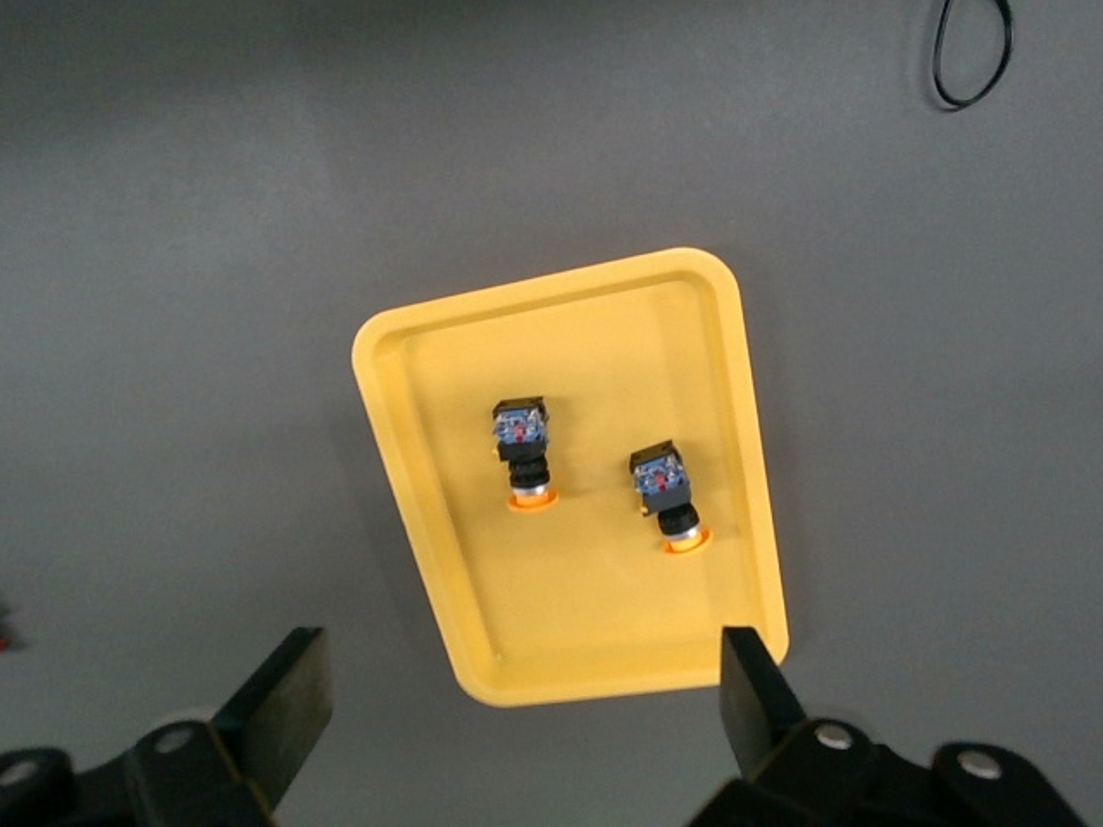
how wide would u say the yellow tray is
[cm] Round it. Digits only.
26
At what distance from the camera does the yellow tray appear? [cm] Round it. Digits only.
54
